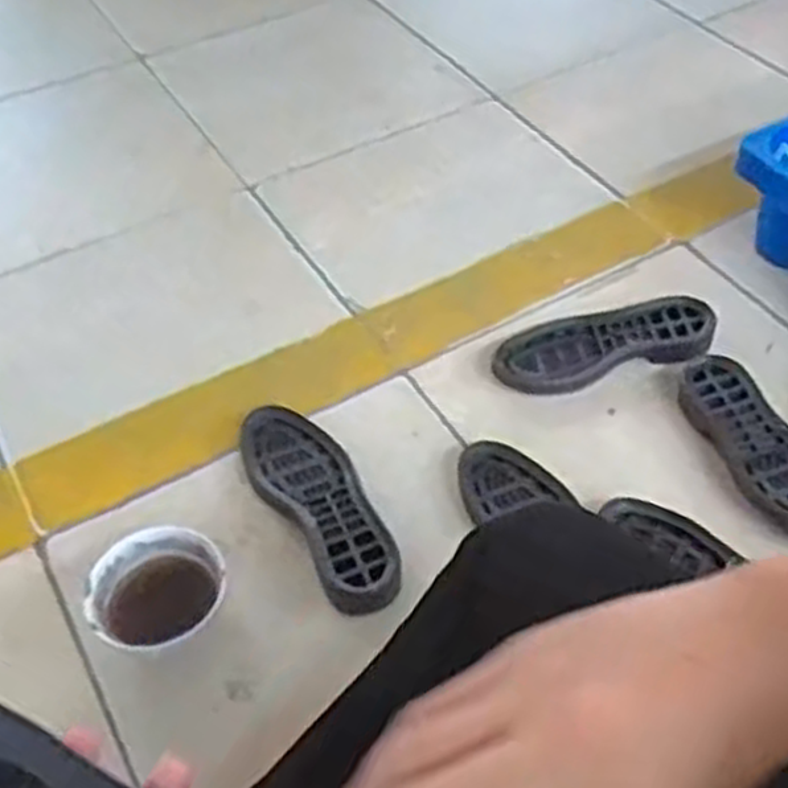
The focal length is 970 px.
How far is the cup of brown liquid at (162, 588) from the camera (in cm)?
83.7
